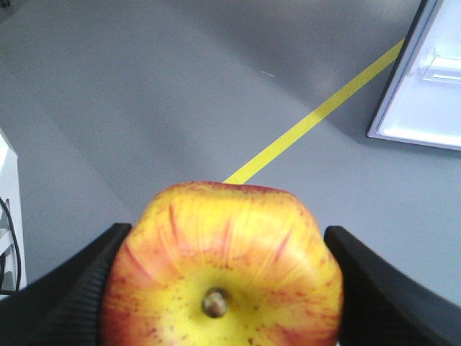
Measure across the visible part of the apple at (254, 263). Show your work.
Actual size ≈ 6.2 cm
Opposite edges: (112, 263), (337, 263)
Size in the image = 337 − 112 = 225 px
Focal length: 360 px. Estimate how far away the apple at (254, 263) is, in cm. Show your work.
Depth = focal length × actual size / size in the image = 360 × 6.2 / 225 = 9.9 cm
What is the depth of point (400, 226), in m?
1.141
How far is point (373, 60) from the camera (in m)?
1.568
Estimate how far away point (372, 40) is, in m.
1.645
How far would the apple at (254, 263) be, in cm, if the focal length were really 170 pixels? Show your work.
Depth = focal length × actual size / size in the image = 170 × 6.2 / 225 = 4.7 cm
